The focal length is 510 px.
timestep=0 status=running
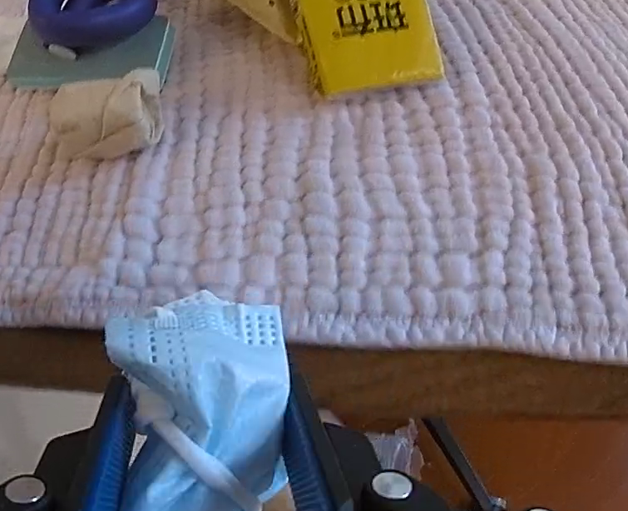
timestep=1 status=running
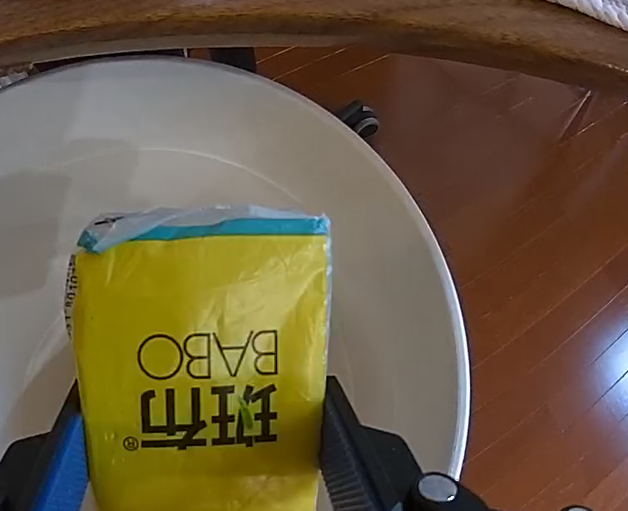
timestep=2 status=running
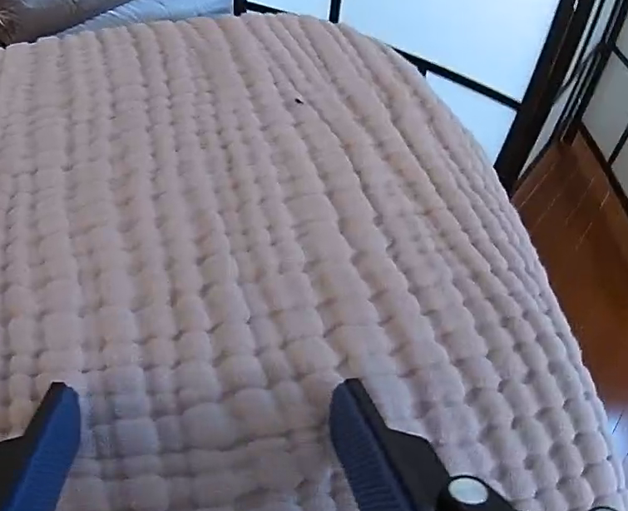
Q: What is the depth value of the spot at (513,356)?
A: Depth: 140 millimeters.
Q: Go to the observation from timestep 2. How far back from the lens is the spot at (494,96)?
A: Roughly 1011 millimeters.
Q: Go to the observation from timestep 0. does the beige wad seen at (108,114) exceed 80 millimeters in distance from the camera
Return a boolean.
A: True
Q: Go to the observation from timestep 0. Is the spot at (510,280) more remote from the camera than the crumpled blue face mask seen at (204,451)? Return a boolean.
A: True
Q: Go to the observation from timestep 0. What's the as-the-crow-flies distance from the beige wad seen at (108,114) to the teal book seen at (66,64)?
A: Best guess: 70 millimeters.
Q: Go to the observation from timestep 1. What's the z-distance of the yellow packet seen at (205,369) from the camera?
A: Close to 99 millimeters.
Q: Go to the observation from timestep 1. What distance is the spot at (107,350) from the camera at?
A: The spot at (107,350) sits about 94 millimeters away.
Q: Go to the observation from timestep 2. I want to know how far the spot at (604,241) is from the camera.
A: Roughly 1406 millimeters from the viewpoint.
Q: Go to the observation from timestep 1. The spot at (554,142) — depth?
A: Maybe 1162 millimeters.
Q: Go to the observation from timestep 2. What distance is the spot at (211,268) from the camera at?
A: The depth is 144 millimeters.
